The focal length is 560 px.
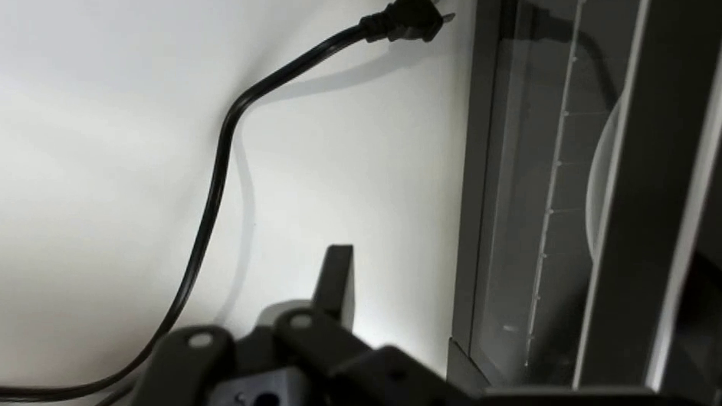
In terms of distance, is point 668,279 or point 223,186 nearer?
point 668,279

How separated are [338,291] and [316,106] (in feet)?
0.62

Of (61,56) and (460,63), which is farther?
(460,63)

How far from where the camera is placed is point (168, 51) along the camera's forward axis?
0.28 metres

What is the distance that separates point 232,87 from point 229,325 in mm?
144

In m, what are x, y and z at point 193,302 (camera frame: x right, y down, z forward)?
(-0.096, 0.057, 0.333)

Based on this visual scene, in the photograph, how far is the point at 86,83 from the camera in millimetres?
276

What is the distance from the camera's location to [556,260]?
0.29 m

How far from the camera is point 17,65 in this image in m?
0.27

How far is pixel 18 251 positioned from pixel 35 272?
0.01 metres

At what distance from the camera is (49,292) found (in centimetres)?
31.3

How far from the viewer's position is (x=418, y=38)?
0.28 metres

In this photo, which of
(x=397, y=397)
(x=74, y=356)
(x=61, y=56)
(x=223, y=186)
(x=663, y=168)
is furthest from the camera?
(x=74, y=356)

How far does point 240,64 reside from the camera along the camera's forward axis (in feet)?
0.94

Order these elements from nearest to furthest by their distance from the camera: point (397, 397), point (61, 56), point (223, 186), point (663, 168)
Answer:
point (397, 397)
point (663, 168)
point (61, 56)
point (223, 186)

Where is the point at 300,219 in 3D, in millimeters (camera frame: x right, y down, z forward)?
(-34, 9, 328)

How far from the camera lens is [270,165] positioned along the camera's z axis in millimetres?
312

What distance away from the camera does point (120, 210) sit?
30.4 centimetres

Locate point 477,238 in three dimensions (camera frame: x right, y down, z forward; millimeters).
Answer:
(70, 22, 336)

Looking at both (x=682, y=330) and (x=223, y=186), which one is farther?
(x=223, y=186)

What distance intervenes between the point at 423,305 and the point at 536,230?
10.8cm

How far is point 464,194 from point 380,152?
5.9cm

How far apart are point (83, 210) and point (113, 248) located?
26 millimetres
